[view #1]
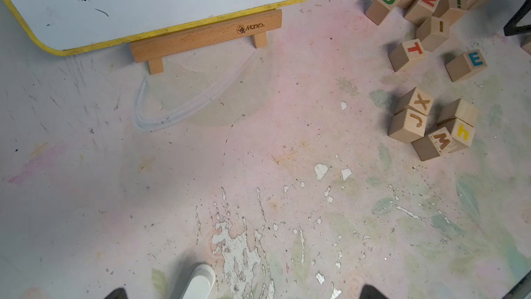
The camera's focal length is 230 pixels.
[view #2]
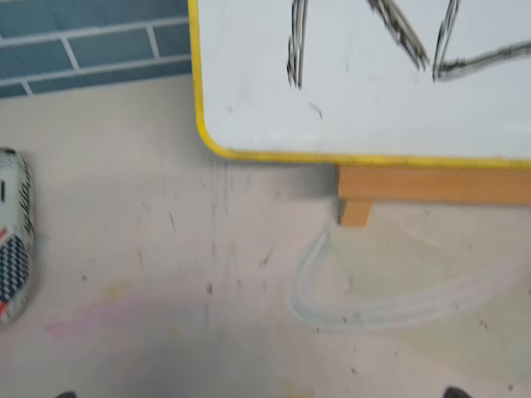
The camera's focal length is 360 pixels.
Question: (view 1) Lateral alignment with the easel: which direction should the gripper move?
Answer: left

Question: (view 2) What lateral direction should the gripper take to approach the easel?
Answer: right

